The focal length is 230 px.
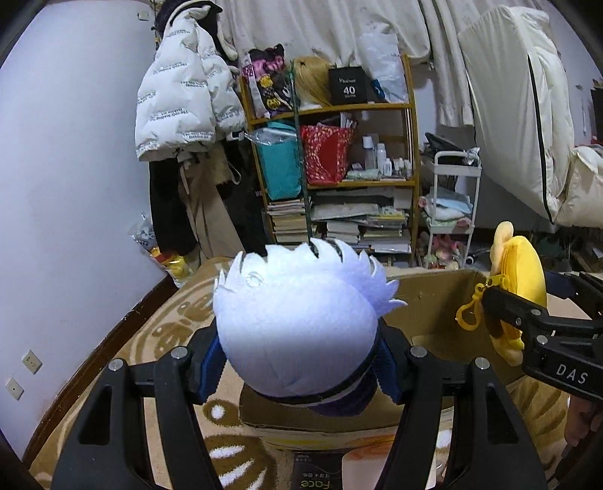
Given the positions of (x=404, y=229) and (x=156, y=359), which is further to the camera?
(x=404, y=229)

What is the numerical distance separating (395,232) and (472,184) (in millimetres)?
576

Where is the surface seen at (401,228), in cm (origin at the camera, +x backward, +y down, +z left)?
(-98.3, -7.8, -46.9)

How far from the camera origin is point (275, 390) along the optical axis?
68 millimetres

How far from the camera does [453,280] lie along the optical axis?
21.9 centimetres

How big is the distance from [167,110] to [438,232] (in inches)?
41.59

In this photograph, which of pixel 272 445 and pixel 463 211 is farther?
pixel 463 211

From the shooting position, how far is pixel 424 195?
35.39 inches

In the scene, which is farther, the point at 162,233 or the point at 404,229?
the point at 404,229

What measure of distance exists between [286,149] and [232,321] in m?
0.88

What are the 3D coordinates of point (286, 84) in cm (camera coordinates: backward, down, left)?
(-80.2, -67.8, 5.1)

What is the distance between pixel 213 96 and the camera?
2.252 ft

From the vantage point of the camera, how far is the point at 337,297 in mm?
75

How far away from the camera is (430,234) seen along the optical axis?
78.7 cm

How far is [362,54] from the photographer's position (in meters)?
0.68

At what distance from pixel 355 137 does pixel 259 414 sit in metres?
1.05

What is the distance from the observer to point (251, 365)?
0.230 ft

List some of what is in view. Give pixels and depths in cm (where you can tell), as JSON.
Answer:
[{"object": "dark packet", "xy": [320, 471]}, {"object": "open cardboard box", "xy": [426, 302], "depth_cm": 23.4}]
